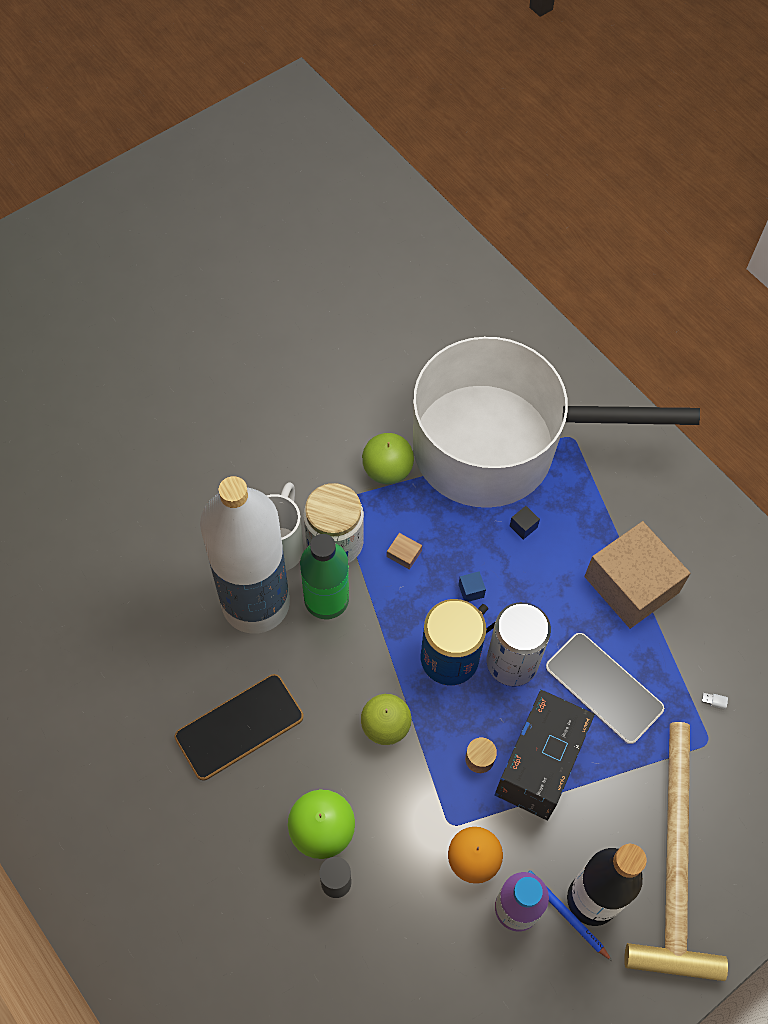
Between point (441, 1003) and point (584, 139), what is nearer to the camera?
point (441, 1003)

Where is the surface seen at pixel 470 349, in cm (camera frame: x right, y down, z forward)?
(11.6, -21.9, 166.2)

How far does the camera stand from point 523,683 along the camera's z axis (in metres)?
1.538

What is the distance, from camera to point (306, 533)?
62.00 inches

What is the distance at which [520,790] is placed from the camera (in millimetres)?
1417

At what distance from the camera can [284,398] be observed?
173.4 cm

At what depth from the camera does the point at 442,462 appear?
5.215 feet

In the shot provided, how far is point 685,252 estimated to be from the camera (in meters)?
2.672

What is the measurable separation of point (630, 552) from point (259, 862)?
1.944ft

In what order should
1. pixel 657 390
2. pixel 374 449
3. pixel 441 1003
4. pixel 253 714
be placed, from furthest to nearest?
pixel 657 390, pixel 374 449, pixel 253 714, pixel 441 1003

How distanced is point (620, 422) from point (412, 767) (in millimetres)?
511

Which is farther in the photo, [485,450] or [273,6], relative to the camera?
[273,6]

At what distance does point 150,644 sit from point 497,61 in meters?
1.917

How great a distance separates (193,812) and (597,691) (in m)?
0.515

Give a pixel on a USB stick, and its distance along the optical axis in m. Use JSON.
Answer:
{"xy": [715, 700], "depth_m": 1.533}

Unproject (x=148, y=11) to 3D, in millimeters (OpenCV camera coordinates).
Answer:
(-568, -1207, 2979)

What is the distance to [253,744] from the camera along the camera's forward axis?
59.09 inches

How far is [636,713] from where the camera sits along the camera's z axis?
1.524m
